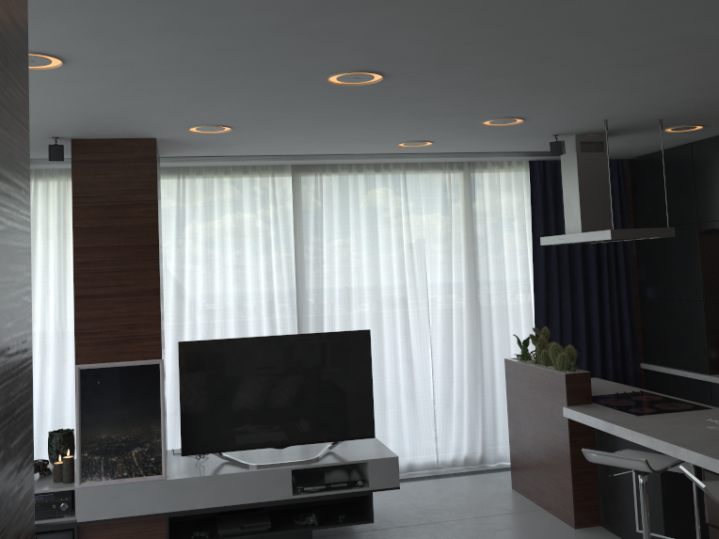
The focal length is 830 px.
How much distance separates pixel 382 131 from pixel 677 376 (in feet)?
11.1

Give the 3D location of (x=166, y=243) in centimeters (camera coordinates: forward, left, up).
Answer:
(657, 152, 21)

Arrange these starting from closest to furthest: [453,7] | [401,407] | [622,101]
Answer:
[453,7] → [622,101] → [401,407]

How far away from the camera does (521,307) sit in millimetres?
7186

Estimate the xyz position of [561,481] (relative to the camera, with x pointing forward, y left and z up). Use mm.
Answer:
(5492, -1310, -1367)

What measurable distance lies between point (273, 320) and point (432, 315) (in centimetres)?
133

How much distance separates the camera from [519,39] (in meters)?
3.16

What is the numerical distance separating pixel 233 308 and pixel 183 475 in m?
1.83

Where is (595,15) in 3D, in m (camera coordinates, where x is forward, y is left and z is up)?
(2.87, -0.84, 0.90)

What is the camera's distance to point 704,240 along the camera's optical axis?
20.9 ft

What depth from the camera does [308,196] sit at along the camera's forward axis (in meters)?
6.80

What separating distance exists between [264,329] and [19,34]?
591 cm

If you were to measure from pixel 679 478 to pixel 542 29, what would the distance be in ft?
9.32

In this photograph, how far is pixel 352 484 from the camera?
17.3 ft

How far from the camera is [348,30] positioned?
2942 mm

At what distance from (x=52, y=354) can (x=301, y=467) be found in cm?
240

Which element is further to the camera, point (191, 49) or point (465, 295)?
point (465, 295)

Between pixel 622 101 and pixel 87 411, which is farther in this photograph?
pixel 87 411

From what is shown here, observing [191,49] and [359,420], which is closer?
[191,49]

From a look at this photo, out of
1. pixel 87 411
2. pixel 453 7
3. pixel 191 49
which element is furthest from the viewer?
pixel 87 411

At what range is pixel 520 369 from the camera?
6.04 metres

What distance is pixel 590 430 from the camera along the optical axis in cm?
537

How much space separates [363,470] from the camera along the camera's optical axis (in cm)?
547
